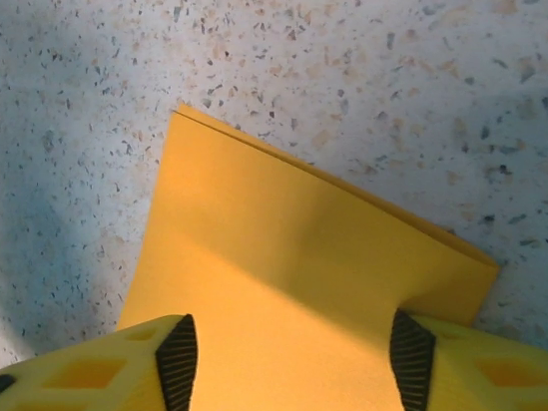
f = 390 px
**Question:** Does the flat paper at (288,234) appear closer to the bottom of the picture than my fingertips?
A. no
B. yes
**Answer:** A

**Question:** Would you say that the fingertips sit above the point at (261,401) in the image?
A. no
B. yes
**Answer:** B

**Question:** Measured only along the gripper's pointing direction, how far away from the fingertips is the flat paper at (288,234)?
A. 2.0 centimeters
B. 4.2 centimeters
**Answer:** A

